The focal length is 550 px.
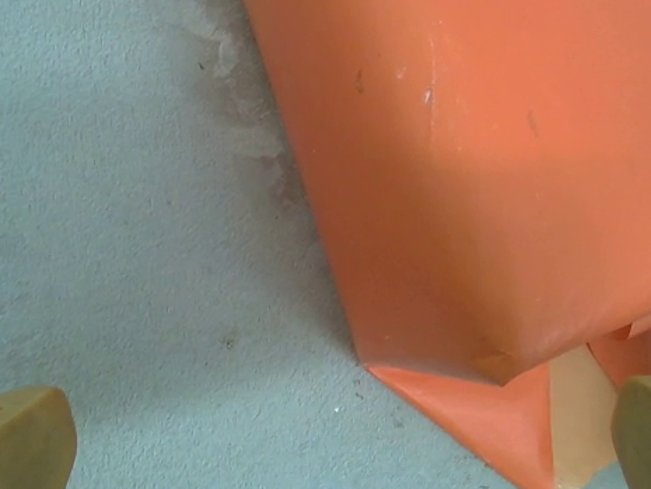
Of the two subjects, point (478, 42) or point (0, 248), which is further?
point (0, 248)

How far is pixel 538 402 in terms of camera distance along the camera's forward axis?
181 millimetres

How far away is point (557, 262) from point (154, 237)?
4.04 inches

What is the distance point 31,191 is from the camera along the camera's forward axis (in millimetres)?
141

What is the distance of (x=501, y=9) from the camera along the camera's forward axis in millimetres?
114

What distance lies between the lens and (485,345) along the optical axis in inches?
4.19

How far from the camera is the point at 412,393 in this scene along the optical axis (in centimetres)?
16.9

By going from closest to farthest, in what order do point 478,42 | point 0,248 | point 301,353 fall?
1. point 478,42
2. point 0,248
3. point 301,353

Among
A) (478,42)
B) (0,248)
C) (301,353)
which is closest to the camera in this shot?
(478,42)

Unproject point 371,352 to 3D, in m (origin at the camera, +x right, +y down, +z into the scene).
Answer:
(0.013, 0.030, 0.153)

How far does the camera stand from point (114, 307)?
0.474 feet

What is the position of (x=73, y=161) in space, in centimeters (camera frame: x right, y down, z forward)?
(-6.8, -2.2, 14.5)

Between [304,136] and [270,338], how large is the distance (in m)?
0.058

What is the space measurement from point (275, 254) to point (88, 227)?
52 mm

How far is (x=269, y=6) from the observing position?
0.139 metres

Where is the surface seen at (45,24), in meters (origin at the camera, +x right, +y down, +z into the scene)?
(-0.078, -0.061, 0.147)

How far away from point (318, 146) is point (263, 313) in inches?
2.04

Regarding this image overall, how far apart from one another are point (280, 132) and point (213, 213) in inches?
1.34

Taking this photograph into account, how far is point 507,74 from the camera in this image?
0.112 m

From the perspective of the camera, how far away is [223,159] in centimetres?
16.1

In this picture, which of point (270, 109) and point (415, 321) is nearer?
point (415, 321)

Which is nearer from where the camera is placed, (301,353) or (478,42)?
(478,42)

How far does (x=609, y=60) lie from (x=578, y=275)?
5.3cm
